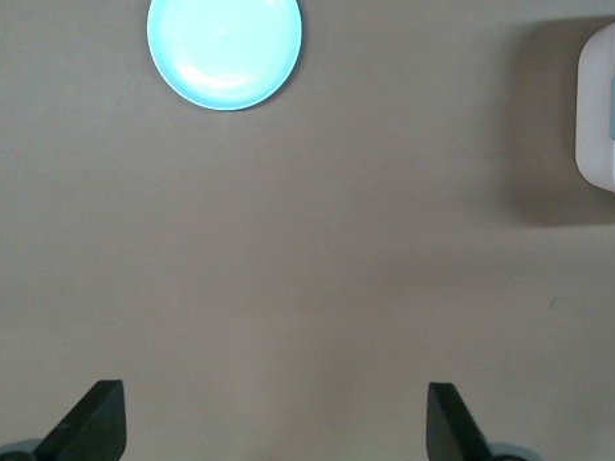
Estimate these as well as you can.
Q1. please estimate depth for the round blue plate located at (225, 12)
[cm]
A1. 61.2

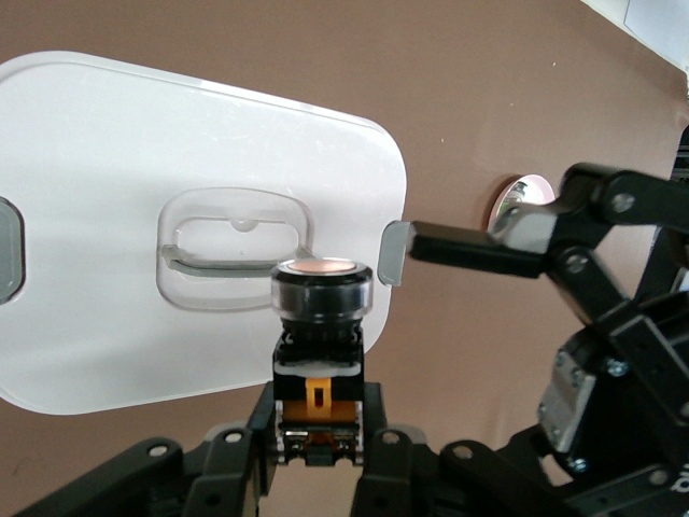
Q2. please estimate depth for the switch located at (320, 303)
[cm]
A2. 12.1

